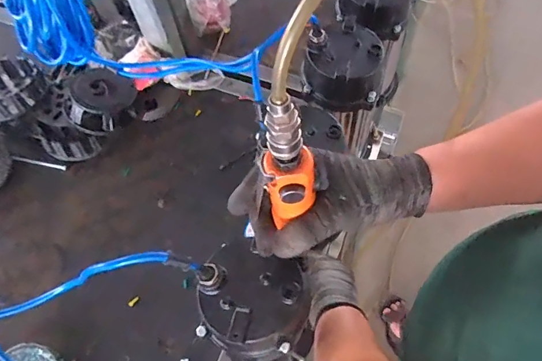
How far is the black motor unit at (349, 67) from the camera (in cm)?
62.5
